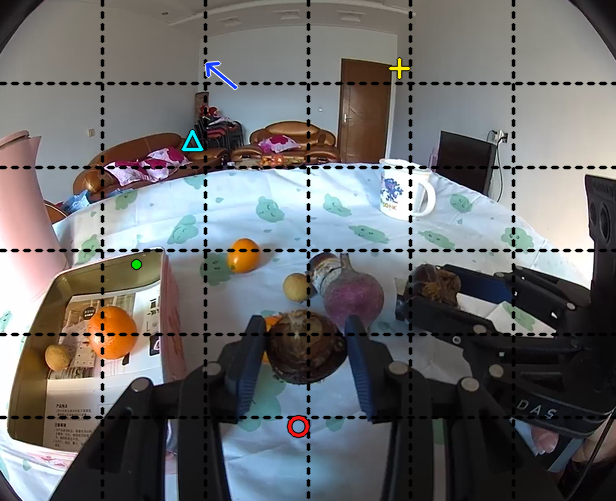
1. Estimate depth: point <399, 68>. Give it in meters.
3.05 meters
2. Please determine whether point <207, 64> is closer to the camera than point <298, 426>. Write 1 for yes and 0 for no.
0
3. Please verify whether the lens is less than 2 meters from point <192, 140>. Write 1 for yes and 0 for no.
0
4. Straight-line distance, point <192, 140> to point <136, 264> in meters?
4.43 meters
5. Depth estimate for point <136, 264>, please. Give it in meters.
0.21 meters
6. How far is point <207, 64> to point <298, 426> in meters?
5.14 meters
